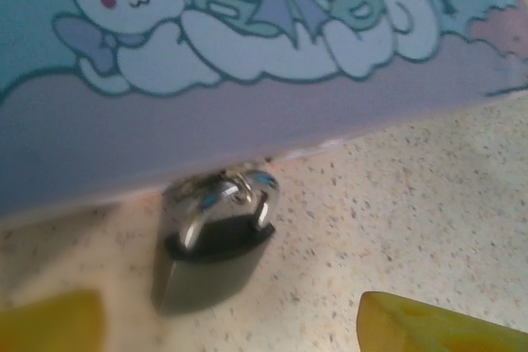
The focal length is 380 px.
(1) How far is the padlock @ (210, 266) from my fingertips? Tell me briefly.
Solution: My estimate: 0.5 inches.
